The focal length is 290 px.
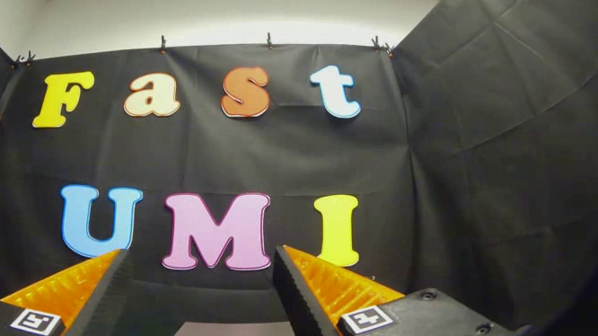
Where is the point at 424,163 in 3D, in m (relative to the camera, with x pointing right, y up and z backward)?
(0.496, 0.004, -1.085)

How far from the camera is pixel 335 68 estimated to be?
1275 millimetres

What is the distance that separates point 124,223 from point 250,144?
55.6cm

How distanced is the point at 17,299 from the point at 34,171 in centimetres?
119.3

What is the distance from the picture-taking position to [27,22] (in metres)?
1.30

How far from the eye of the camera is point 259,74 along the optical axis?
1200mm

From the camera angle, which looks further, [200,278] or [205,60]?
[205,60]

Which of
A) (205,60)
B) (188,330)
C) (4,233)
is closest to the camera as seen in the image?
(188,330)

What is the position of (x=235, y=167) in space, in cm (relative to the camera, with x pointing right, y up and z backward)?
(-22.1, 0.1, -101.9)

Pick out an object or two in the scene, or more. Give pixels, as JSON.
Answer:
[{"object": "small square black-and-white marker", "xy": [36, 322]}]

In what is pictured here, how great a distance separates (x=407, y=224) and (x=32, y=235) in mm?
1389

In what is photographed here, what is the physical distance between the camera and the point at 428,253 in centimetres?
93.5

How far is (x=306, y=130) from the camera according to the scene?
1125 mm

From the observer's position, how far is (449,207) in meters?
0.92

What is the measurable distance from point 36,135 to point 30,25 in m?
1.63

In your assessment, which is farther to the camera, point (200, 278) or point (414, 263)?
point (414, 263)

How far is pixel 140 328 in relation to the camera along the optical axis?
0.73 meters

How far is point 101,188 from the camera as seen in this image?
2.881ft
